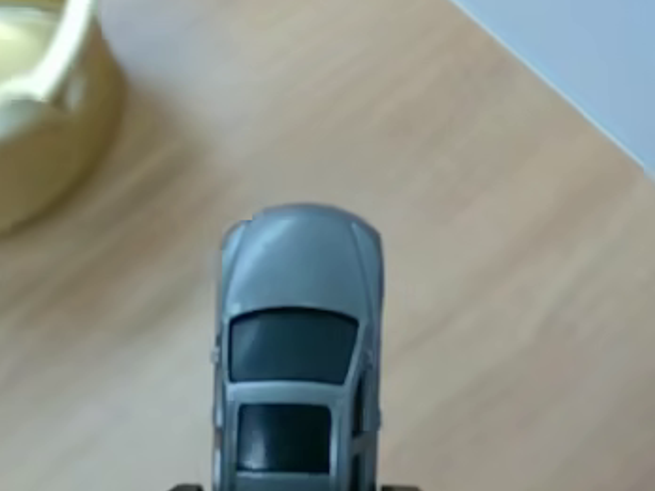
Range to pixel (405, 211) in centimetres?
30.0 cm or so.
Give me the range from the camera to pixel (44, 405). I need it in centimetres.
28.7 cm or so.
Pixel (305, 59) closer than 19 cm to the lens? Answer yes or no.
no
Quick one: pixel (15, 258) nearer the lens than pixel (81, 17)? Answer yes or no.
no
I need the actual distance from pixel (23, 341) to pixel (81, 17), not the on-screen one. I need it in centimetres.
Close to 12.8 cm.
